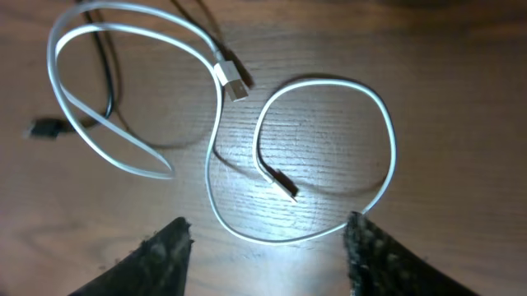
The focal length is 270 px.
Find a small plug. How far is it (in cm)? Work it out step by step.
Position in the image: (226, 70)
Endpoints: (221, 61), (241, 99)
Size in the image = √((241 - 221)² + (99 - 61)²) = 43 px
Physical size ≈ 2.7 cm
Depth = focal length × physical size / size in the image = 270 × 2.7 / 43 = 17.0 cm
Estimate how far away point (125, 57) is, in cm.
19.1
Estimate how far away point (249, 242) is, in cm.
23.7
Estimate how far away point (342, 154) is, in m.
0.184
